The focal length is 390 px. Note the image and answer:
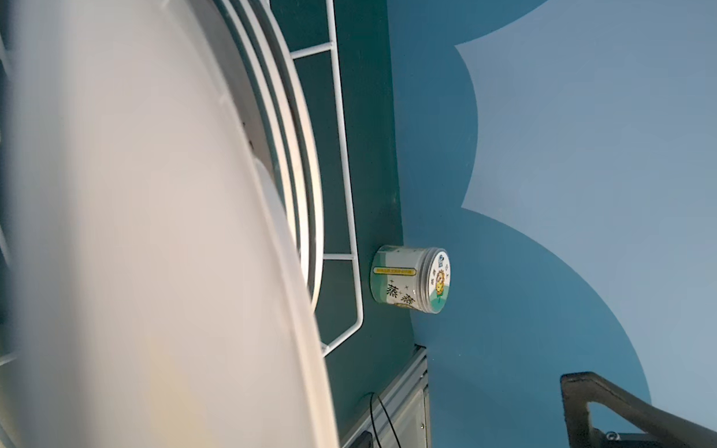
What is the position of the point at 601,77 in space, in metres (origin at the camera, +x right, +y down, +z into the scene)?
(0.286, -0.160, 0.526)

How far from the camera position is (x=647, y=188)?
52.8 cm

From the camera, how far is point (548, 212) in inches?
23.13

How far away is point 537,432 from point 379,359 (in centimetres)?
30.9

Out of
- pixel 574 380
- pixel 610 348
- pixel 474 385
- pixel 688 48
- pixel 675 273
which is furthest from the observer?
pixel 474 385

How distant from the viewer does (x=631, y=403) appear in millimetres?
193

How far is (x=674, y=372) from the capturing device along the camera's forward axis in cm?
55.7

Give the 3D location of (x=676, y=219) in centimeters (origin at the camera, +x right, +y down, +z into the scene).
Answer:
(37.4, -0.2, 52.1)

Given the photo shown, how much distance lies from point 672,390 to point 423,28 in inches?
22.62

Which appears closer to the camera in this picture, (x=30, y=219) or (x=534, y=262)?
(x=30, y=219)

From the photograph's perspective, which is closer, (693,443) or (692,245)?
(693,443)

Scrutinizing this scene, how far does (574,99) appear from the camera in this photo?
1.784 ft

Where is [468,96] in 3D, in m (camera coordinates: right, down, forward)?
(0.153, -0.167, 0.600)

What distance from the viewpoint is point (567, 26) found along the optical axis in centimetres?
53.0

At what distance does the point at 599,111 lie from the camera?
0.535 meters

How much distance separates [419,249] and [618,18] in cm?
33.0

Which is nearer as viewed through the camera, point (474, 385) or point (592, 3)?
point (592, 3)

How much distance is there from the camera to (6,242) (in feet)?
0.648

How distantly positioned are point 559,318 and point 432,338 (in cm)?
20.7

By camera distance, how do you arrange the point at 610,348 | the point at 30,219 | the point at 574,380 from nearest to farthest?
1. the point at 30,219
2. the point at 574,380
3. the point at 610,348

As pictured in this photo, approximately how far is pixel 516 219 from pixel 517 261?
62 mm

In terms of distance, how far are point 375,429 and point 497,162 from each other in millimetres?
409

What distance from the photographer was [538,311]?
2.046 feet
